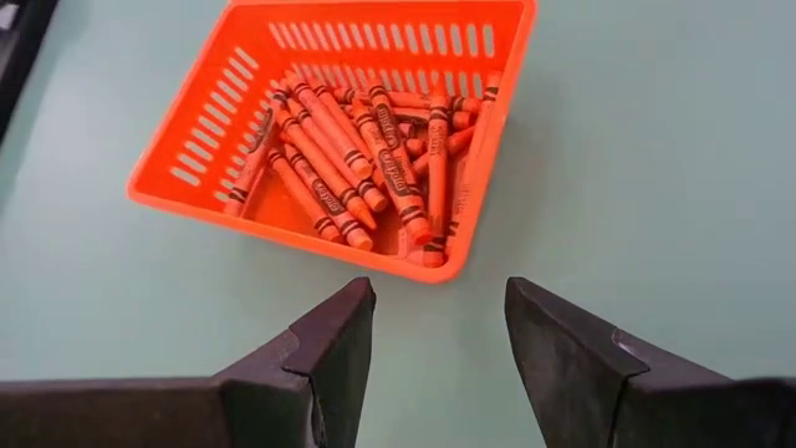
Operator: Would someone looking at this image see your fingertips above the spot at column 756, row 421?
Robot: yes
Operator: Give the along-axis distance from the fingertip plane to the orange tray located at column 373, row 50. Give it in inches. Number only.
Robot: 4
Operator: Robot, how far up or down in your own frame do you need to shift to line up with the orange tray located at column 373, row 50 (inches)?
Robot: up by 3
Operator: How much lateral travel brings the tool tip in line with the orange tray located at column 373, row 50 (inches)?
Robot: left by 1
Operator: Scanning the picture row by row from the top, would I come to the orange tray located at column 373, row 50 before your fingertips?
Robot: yes
